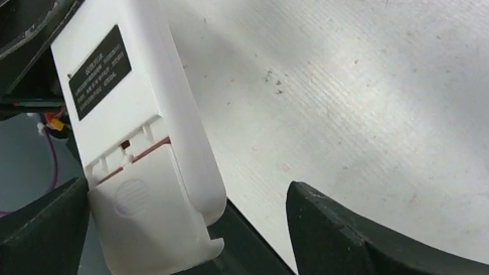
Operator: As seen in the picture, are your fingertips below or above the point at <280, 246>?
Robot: above
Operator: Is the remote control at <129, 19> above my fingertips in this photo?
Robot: yes
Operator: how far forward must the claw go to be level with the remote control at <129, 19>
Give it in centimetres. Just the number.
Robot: 2.4
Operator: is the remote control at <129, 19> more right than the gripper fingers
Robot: no
